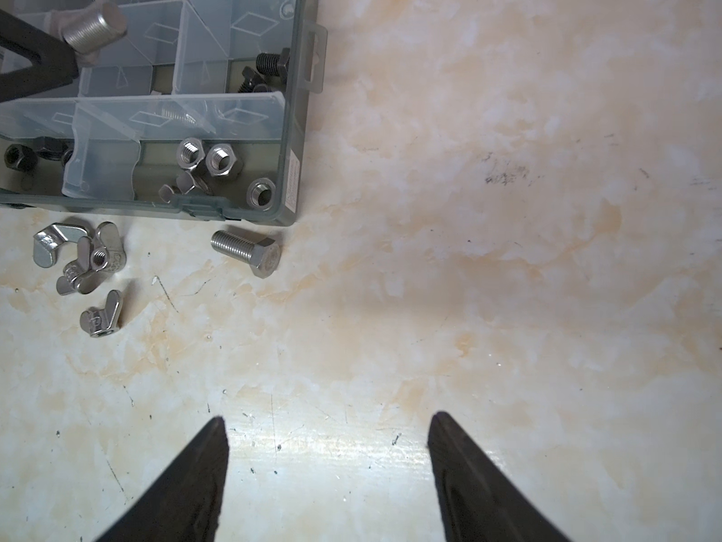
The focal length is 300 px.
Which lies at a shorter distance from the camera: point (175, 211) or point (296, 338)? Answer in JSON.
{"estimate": "point (175, 211)"}

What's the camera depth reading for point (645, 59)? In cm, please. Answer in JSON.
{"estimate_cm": 21.4}

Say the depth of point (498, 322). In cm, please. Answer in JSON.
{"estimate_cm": 20.7}

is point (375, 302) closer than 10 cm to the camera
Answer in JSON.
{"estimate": false}

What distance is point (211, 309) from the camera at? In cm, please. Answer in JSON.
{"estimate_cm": 22.6}

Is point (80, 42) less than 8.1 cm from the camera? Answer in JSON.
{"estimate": false}

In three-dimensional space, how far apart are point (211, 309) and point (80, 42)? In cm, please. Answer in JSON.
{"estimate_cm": 16.8}

